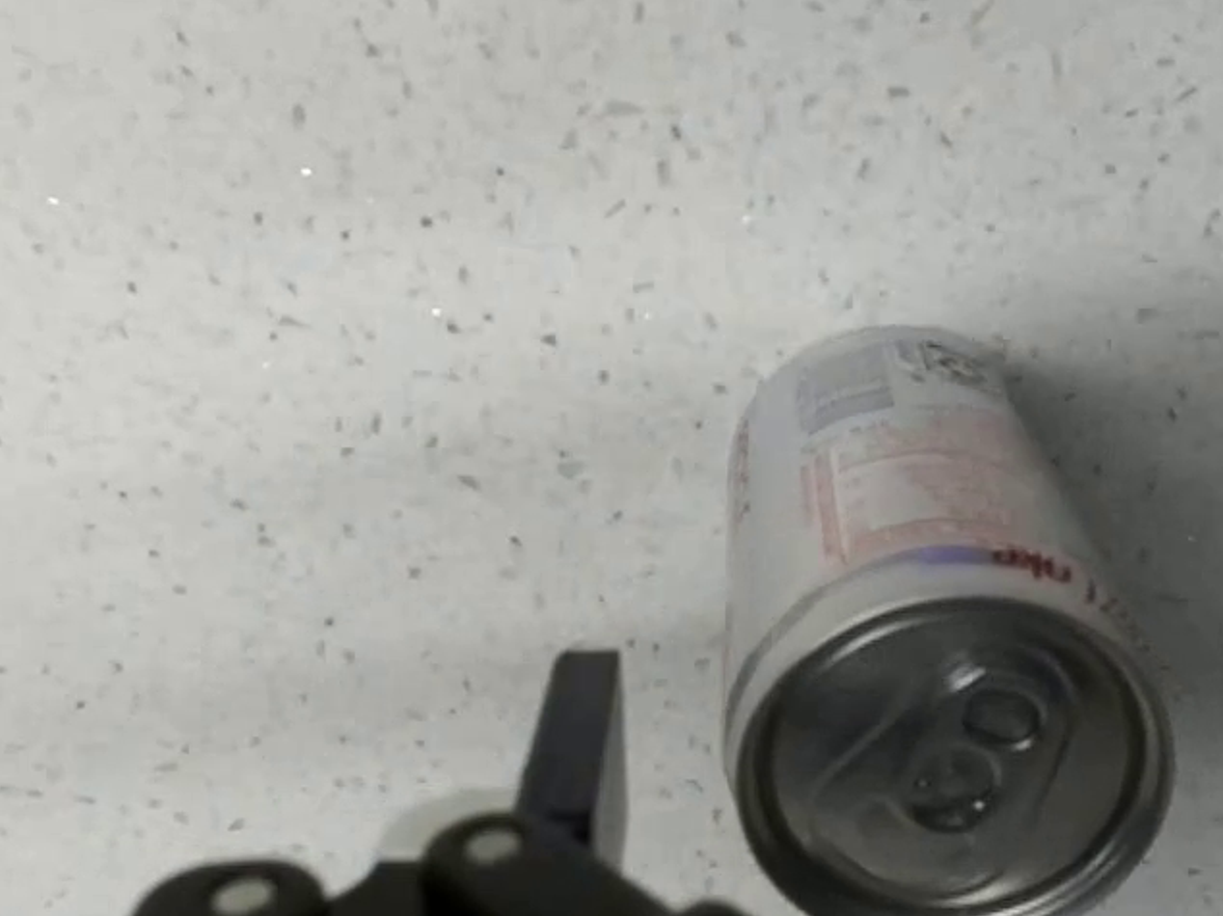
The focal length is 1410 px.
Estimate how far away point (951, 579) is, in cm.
16.4
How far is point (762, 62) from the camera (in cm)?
23.5
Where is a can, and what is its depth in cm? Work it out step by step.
Pixel: (944, 706)
Opposite edges: (726, 704), (1103, 578)
Size in the image = sqrt((1103 - 726)^2 + (704 - 578)^2) = 397 px
Physical size ≈ 4.8 cm
Distance from the camera = focal length * physical size / size in the image = 1410 * 4.8 / 397 = 17.0 cm
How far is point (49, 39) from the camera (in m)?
0.234
